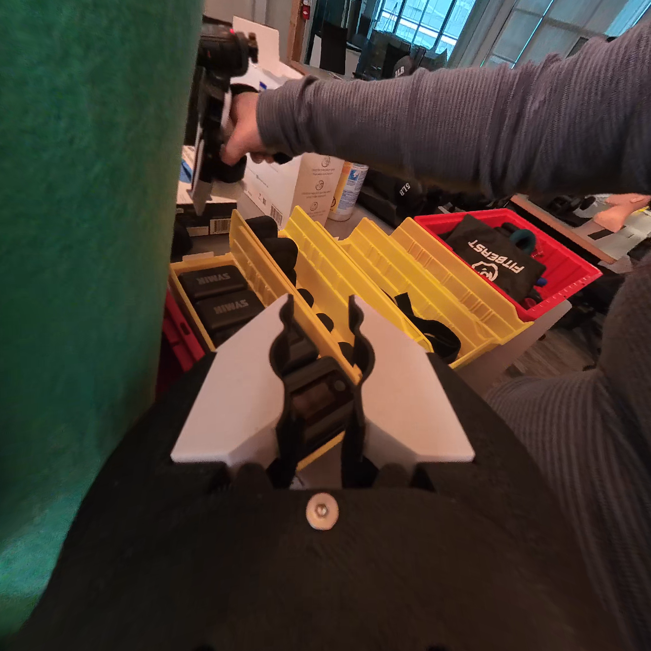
Question: Estimate, in the real 3D scene, the distance from the red crate at (577, 271) to the black bag at (493, 260). Answer in millimetres. A rough figure will do.
Answer: ~256 mm

Question: Is the bottle at (348, 190) more distant from the camera than 1000 mm?
Answer: No

Question: which is nearer, the white carton at (299, 183) or the red crate at (577, 271)
Answer: The white carton

Question: Camera distance of the black bag at (493, 260) (millimetres)? A rough figure will do.
Answer: ~586 mm

Question: Checking: how far is the surface at (590, 275) from my camera right now (millimetres)? A rough figure will do.
Answer: ~619 mm

Question: What depth does the camera see the surface at (15, 574) at (millimetres)? A rough figure will do.
Answer: ~81 mm

